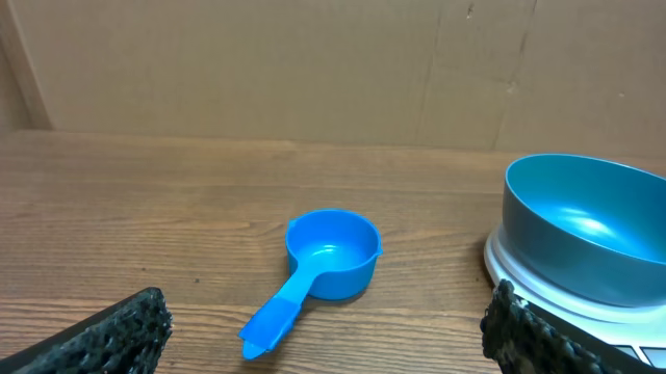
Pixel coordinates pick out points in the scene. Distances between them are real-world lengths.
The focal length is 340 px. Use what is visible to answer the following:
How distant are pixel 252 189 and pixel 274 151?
0.130m

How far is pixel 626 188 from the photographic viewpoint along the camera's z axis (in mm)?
334

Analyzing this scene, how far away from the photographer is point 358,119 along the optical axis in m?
0.607

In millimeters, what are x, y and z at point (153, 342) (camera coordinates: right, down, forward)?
(-48, 41, 89)

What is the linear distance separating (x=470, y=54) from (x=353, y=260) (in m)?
0.417

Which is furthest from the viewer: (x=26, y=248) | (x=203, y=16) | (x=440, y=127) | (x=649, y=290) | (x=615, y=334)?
(x=440, y=127)

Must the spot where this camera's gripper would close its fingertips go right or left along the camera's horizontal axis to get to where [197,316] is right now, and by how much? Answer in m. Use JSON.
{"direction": "left", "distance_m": 0.116}

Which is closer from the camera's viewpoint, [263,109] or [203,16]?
[203,16]

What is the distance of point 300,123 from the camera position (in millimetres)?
610

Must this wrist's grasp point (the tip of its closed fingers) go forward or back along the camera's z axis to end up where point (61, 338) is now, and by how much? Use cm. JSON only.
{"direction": "back", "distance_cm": 3.1}

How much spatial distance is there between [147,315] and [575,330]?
3.92 inches

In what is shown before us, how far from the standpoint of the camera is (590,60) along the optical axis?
0.557m

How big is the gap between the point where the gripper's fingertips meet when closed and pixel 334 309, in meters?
0.219

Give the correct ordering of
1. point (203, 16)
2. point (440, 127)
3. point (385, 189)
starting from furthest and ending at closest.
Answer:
point (440, 127) > point (203, 16) > point (385, 189)

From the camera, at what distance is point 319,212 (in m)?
0.343

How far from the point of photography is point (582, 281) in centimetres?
25.7

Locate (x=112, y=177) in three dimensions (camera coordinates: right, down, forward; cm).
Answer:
(-31.7, -1.5, 48.0)

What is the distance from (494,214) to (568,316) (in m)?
0.183

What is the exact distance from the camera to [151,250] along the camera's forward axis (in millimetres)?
355

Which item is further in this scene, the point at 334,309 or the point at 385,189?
the point at 385,189

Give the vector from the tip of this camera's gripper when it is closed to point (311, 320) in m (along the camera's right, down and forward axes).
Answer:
(-0.018, 0.081, 0.194)

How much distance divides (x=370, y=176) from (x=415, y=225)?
5.12 inches

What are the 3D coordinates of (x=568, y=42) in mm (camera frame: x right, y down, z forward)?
(382, -237, 543)

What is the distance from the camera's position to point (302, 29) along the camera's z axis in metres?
0.537

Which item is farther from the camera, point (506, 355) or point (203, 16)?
point (203, 16)

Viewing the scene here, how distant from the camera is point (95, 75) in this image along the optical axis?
1.868 ft

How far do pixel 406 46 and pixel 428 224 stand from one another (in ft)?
1.003
